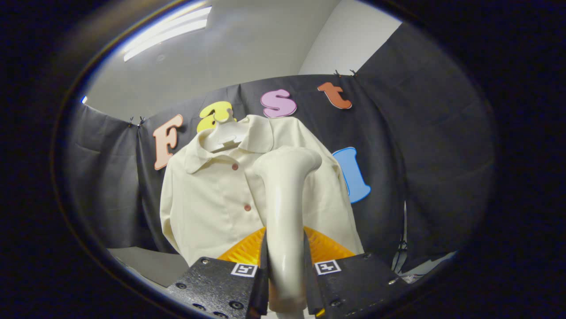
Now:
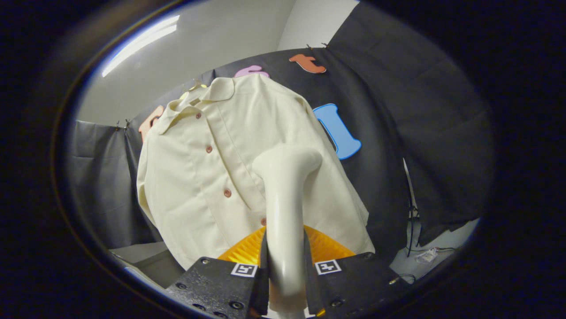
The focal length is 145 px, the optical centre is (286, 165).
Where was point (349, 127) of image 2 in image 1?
[364, 172]
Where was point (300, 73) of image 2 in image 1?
[326, 107]
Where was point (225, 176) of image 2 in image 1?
hidden
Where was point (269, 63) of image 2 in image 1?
[297, 89]
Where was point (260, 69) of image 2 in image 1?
[287, 95]
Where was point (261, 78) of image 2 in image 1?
[299, 127]
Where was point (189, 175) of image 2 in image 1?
[225, 227]
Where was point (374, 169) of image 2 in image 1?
[377, 213]
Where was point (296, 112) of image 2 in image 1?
[331, 182]
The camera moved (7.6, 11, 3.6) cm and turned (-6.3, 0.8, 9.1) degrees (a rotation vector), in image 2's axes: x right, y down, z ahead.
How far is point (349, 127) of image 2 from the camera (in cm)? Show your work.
Match in image 1: (364, 172)
Lens distortion: too large to triangulate
Estimated depth ≈ 61.9 cm
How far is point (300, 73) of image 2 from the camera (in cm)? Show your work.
Match in image 1: (326, 107)
Lens distortion: too large to triangulate
Estimated depth ≈ 69.5 cm
